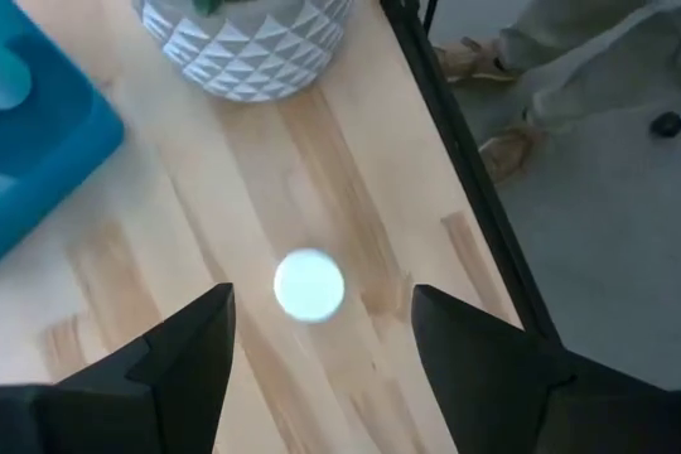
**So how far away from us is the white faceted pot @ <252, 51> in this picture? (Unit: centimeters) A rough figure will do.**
Approximately 19 cm.

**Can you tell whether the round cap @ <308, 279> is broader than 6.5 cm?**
No.

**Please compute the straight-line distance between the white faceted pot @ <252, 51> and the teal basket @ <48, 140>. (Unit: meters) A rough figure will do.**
Approximately 0.18 m.

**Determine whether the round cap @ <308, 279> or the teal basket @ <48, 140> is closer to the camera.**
The round cap.

